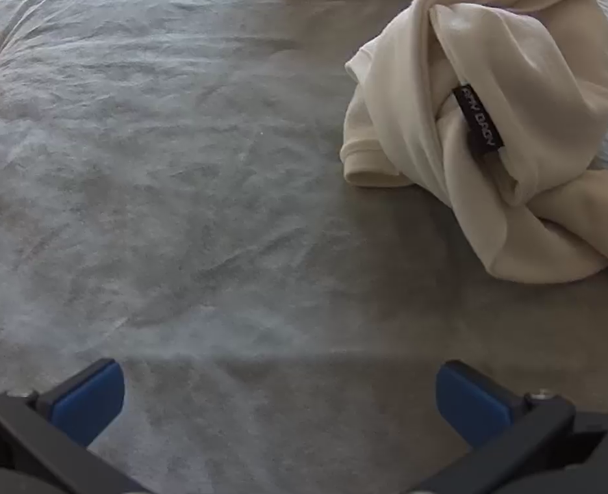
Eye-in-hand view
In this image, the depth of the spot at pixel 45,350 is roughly seven inches.
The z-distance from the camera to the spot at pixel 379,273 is eight inches.
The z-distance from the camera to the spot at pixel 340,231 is eight inches.
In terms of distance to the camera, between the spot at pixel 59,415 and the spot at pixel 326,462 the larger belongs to the spot at pixel 326,462.
